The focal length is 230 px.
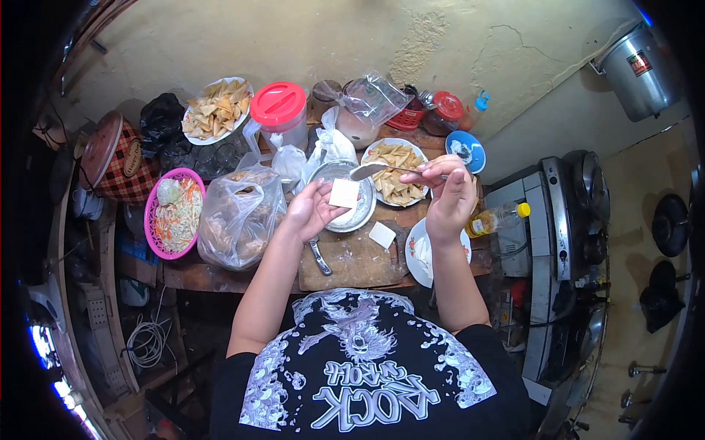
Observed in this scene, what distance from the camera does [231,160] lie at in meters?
0.562

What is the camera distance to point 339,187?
419 mm

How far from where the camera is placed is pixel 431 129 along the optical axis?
2.258 feet

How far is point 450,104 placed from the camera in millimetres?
591

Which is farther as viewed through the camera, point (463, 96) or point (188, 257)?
point (463, 96)

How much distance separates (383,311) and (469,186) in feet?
0.770

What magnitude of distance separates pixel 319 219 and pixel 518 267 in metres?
1.602

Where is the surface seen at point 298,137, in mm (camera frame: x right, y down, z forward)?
(-167, -220, 551)

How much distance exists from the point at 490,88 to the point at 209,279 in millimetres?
1064

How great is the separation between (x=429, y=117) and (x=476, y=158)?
215 millimetres

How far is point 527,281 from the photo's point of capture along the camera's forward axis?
1308 millimetres

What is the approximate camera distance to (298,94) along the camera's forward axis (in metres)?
0.429

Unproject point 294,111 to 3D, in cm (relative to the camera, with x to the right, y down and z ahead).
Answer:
(-14.8, -24.2, 44.0)

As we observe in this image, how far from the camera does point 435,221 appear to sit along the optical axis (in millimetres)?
259

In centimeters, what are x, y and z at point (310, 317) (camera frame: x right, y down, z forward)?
(-7.8, 14.7, 31.5)

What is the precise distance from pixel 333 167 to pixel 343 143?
81 mm

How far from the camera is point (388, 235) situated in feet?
2.010

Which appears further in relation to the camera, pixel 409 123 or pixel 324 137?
pixel 409 123

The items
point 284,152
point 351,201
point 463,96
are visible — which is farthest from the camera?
point 463,96

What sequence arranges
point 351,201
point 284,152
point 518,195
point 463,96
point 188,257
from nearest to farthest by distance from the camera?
point 351,201, point 284,152, point 188,257, point 463,96, point 518,195

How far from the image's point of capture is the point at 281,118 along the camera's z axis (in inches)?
17.46

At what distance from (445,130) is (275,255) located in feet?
2.112

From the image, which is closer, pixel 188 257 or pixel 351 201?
pixel 351 201
